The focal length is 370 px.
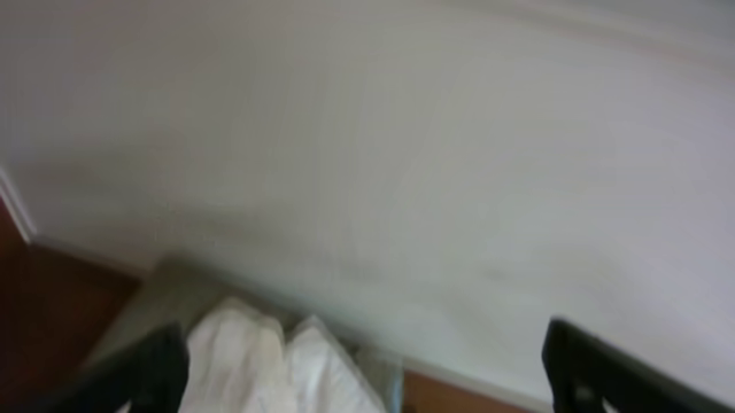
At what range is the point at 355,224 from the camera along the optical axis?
12.81 inches

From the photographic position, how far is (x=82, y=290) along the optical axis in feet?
1.378

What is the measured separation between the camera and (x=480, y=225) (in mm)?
296

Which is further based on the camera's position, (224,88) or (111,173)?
(111,173)

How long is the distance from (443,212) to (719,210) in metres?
0.180

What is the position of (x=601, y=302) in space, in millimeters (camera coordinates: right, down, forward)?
(197, 80, 313)

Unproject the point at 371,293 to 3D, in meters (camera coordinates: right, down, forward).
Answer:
(0.003, 0.085, 0.374)

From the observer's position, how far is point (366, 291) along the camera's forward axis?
1.230 ft

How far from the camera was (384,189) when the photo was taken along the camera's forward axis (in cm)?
29.7

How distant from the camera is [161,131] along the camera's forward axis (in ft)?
1.036

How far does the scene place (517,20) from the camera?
208 millimetres

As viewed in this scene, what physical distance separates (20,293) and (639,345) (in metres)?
0.633

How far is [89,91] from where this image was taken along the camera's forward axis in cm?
30.9

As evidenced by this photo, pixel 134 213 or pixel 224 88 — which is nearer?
pixel 224 88

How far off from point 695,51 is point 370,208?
224mm

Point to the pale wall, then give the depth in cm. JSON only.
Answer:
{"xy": [379, 137], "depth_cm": 27.1}

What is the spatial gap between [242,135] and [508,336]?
30.9 cm

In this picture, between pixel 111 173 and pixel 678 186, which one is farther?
pixel 111 173
